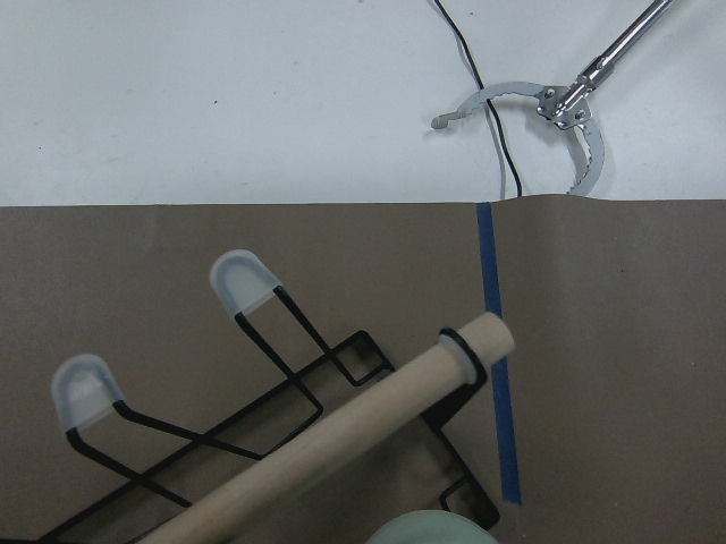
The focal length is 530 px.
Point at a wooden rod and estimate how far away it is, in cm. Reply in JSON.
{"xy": [342, 443], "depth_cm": 14.4}
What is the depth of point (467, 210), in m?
0.37
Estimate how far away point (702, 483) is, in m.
0.30
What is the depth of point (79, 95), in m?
0.55
